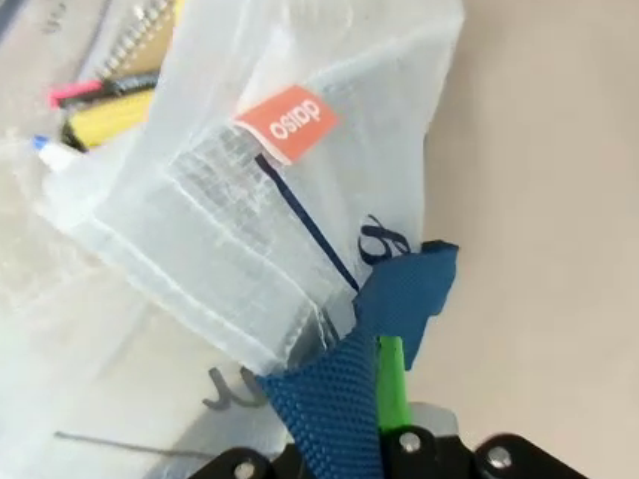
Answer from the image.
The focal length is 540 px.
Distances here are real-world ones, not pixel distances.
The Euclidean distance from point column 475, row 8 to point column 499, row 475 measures 12.1in.
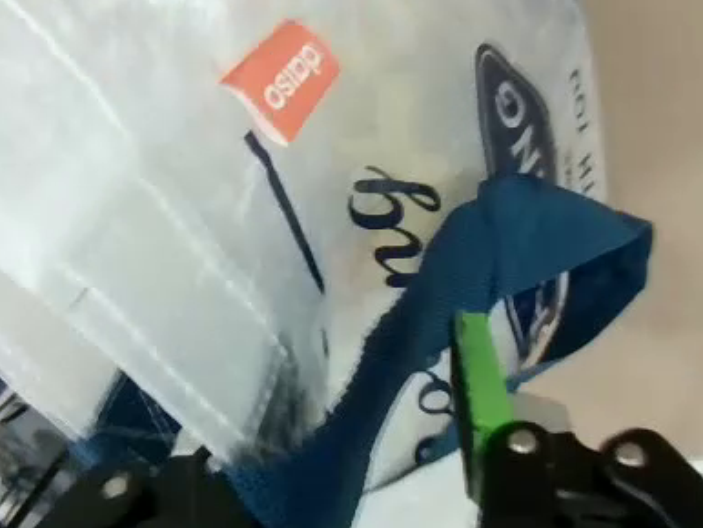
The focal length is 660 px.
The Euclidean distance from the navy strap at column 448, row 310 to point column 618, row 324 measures 11.4in.
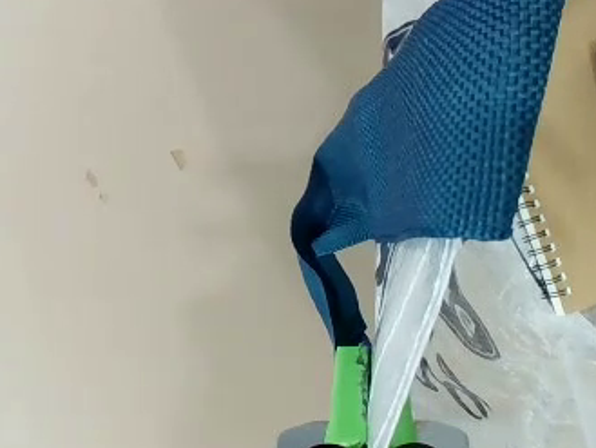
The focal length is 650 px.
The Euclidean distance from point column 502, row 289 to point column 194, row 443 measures 8.4in.
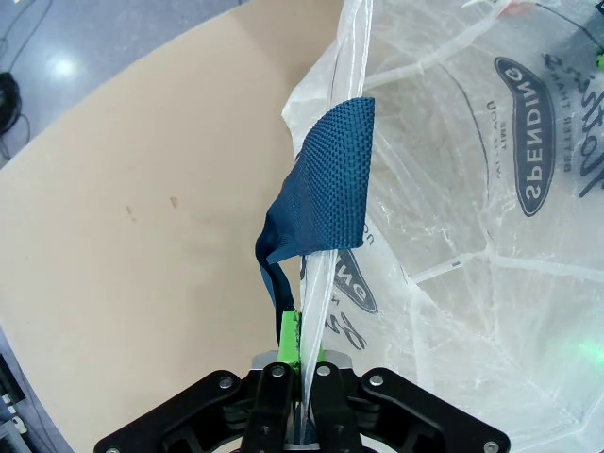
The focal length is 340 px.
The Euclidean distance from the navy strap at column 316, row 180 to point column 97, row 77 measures 63.1in.
